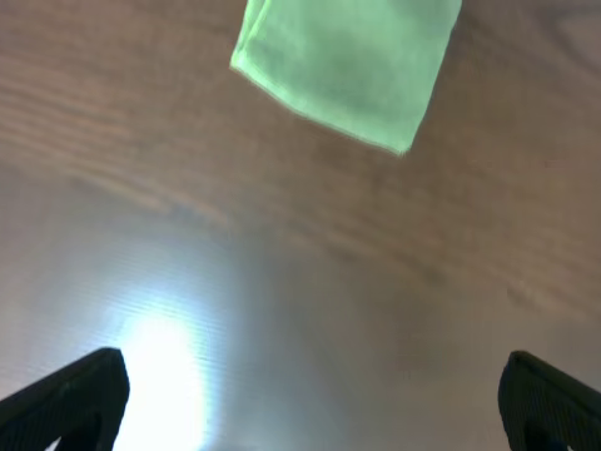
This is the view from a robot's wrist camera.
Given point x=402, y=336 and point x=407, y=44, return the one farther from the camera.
point x=402, y=336

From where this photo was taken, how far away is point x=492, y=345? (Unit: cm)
36.8cm

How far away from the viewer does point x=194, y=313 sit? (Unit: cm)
33.9cm

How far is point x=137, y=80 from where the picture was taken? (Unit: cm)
32.1cm

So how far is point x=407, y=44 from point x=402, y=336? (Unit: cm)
24.0cm

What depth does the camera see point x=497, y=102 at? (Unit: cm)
35.1cm

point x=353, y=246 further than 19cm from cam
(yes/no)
yes

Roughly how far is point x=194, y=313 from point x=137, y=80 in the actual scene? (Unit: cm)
19.2cm

